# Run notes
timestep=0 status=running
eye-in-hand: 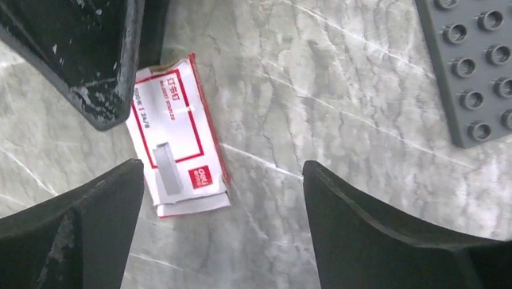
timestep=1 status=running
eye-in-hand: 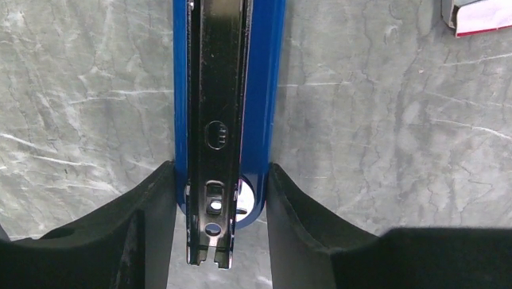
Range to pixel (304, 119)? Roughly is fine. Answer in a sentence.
Pixel (304, 119) appears at a camera distance of 138 millimetres.

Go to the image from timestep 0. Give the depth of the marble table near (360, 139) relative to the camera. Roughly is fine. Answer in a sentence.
Looking through the camera, the marble table near (360, 139) is about 179 millimetres away.

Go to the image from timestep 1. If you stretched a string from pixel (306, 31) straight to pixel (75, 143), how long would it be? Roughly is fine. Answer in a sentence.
Taking depth into account, pixel (306, 31) and pixel (75, 143) are 107 millimetres apart.

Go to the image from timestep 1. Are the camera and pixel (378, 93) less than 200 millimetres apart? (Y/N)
Y.

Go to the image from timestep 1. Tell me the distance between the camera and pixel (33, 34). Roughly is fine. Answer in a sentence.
The photo places pixel (33, 34) at a depth of 115 millimetres.

